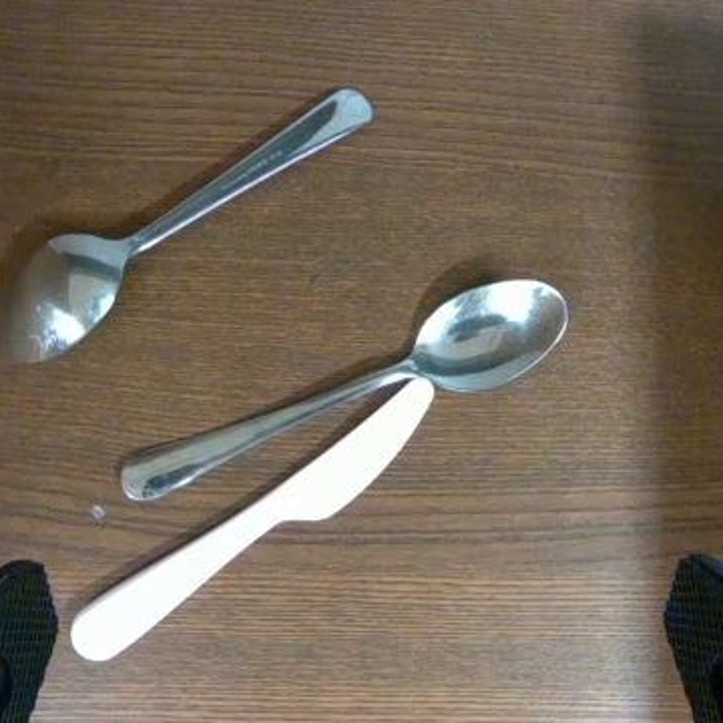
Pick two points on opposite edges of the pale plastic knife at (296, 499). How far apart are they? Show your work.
Physical size ≈ 17.2 cm
Opposite edges: (76, 652), (425, 410)
Size in pixels = √((425 − 76)² + (652 − 410)²) = 425 px
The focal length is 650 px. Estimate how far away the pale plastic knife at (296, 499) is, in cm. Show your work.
Depth = focal length × physical size ÷ size in pixels = 650 × 17.2 ÷ 425 = 26.3 cm
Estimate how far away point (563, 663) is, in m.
0.270
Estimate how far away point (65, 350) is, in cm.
27.4
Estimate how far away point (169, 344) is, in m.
0.276
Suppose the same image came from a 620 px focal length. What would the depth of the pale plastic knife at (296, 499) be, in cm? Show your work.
Depth = focal length × physical size ÷ size in pixels = 620 × 17.2 ÷ 425 = 25.1 cm
